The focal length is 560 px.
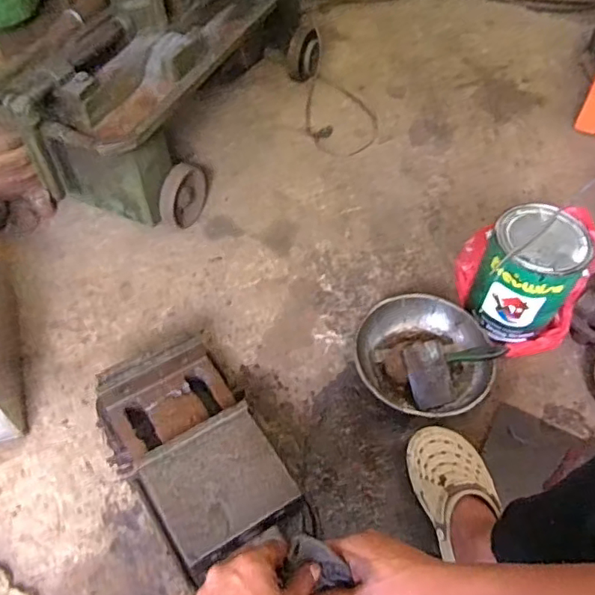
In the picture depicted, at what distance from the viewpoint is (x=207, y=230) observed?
1263mm

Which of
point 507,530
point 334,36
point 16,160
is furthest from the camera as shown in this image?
point 334,36

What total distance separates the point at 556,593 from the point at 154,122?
95.4 centimetres

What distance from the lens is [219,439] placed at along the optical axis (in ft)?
2.686

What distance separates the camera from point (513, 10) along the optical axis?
193.3 cm

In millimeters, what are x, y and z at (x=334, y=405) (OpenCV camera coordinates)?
(68, 196, 996)

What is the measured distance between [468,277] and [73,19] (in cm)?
92.7

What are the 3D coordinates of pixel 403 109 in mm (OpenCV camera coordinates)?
(294, -510, 1592)

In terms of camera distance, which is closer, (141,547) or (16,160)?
(141,547)

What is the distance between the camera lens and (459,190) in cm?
135.8

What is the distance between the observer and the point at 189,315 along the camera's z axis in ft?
3.692

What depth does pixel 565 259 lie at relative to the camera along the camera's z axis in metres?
0.918

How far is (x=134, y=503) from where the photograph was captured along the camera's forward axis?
0.891 meters

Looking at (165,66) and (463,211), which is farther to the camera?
(463,211)

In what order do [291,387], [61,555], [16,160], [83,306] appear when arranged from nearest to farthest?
[61,555], [291,387], [83,306], [16,160]

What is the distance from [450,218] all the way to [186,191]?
0.589 meters

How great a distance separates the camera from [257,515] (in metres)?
0.753

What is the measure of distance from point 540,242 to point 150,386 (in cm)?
69.3

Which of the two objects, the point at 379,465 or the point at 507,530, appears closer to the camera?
the point at 507,530

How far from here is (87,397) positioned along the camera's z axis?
101.1 cm

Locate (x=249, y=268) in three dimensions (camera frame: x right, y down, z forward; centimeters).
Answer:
(-10.0, -5.9, 120.3)

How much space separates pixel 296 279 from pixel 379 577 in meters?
0.810

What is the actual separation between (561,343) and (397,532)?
49.5 centimetres
